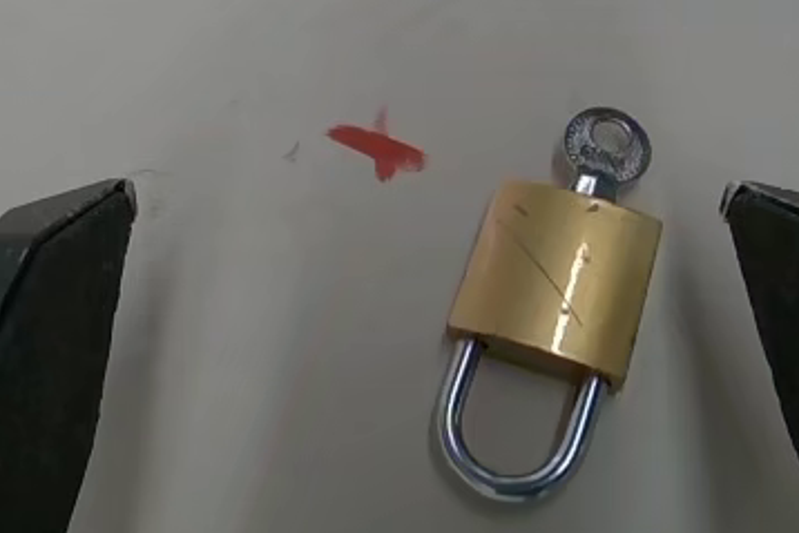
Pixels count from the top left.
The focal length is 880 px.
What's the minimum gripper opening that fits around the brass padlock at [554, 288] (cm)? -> about 2 centimeters
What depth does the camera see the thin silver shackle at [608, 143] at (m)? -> about 0.12 meters
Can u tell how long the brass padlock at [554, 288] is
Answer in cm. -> about 5 centimeters
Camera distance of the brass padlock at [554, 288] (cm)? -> about 11 centimeters
